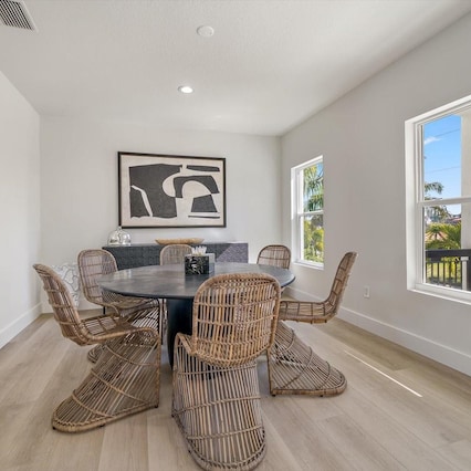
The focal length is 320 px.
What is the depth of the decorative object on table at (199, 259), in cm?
239.3
